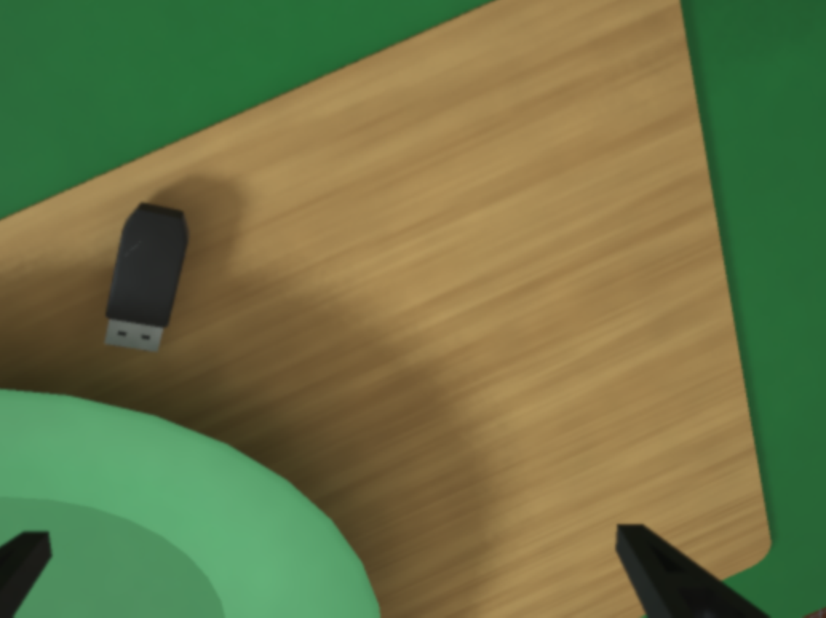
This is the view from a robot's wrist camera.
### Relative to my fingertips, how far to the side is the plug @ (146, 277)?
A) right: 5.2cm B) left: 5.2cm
B) left: 5.2cm

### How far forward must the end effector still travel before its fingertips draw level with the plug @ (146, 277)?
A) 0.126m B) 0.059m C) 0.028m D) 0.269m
B) 0.059m

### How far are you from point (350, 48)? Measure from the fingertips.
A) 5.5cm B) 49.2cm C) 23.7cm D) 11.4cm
D) 11.4cm

